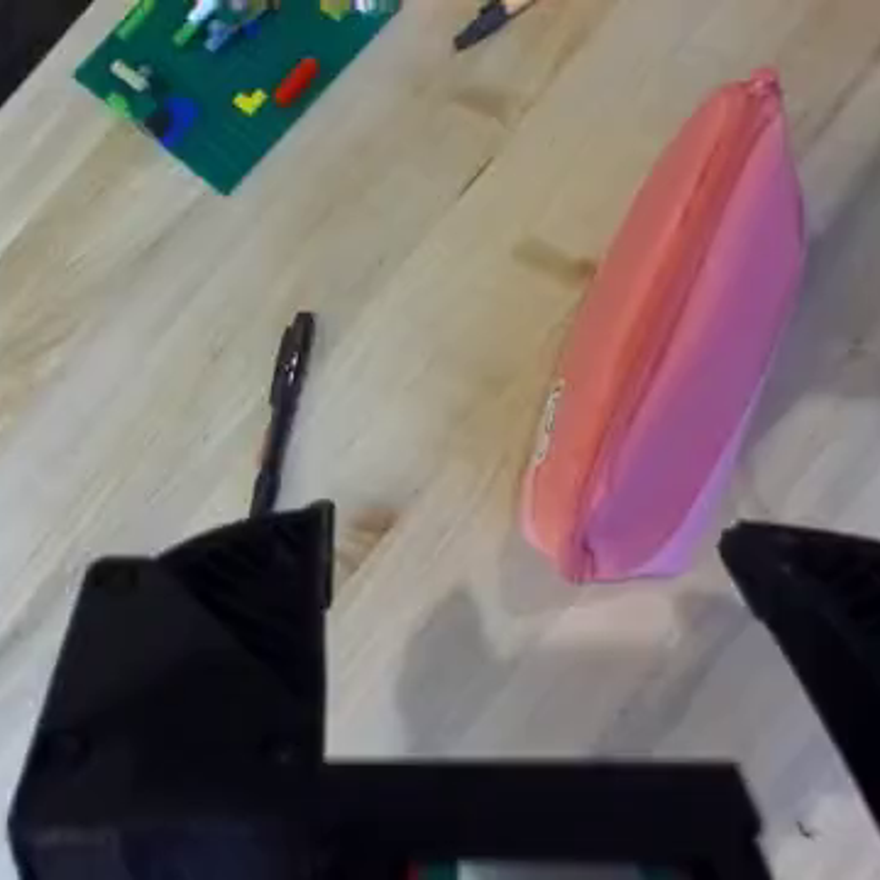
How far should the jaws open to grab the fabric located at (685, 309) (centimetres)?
Roughly 8.5 cm
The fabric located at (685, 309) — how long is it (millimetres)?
Roughly 231 mm
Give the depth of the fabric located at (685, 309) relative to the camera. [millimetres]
Roughly 356 mm
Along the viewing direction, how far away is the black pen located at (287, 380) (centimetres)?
Roughly 48.2 cm
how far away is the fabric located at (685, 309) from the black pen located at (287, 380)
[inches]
Roughly 8.2 in
